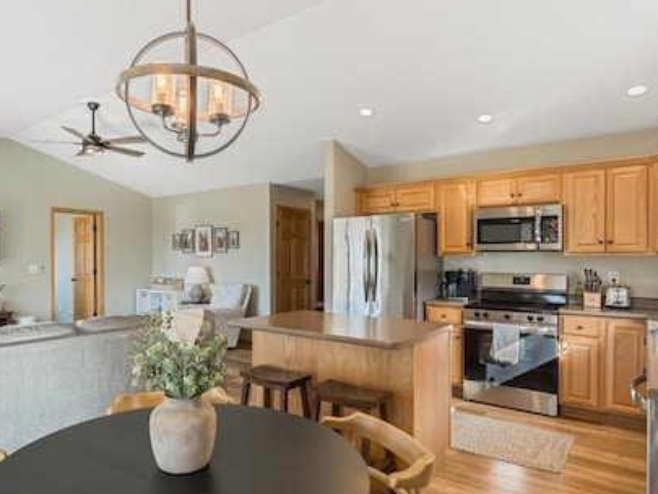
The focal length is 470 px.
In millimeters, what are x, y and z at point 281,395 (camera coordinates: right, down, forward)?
(-306, 934, 2948)

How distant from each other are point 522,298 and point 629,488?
2009 mm

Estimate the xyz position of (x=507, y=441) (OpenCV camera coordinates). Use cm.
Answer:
(127, 140, 355)

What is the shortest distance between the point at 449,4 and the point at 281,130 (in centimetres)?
240

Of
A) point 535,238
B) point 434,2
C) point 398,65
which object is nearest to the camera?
point 434,2

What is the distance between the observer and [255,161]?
607 cm

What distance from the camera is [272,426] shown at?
1.64m

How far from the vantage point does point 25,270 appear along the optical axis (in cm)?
636

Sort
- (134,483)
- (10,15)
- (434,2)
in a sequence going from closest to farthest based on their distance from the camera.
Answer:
(134,483) < (10,15) < (434,2)

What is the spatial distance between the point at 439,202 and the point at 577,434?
2.32 meters

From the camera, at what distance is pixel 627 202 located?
4.14 m

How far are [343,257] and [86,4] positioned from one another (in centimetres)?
324

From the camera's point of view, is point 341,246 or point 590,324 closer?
point 590,324

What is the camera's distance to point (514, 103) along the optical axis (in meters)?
4.09

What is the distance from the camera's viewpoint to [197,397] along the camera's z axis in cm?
132

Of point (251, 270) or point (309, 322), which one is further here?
point (251, 270)

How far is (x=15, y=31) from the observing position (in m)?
2.55

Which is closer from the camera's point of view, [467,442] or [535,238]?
[467,442]

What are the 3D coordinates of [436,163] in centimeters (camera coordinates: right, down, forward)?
(112, -90, 525)

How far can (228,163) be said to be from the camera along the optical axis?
20.6 ft

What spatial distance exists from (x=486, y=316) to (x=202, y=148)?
11.8 feet

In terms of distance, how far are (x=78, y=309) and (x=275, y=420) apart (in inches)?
293

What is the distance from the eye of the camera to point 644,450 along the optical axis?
3487mm
